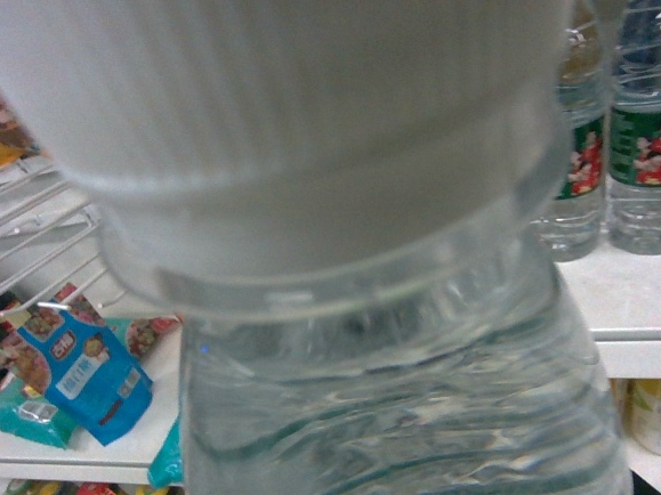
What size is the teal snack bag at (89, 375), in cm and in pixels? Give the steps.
Actual size ≈ 21.5 cm
Edges: (31, 317), (135, 421)
Size in pixels = √((135 - 31)² + (421 - 317)²) = 147 px
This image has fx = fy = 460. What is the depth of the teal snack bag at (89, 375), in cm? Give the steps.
Distance = focal length · actual size / size in pixels = 460 · 21.5 / 147 = 67.3 cm
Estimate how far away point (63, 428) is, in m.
0.680
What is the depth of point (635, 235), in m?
0.362
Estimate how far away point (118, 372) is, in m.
0.680
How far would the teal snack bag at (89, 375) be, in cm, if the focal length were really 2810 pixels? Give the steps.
Distance = focal length · actual size / size in pixels = 2810 · 21.5 / 147 = 411.0 cm
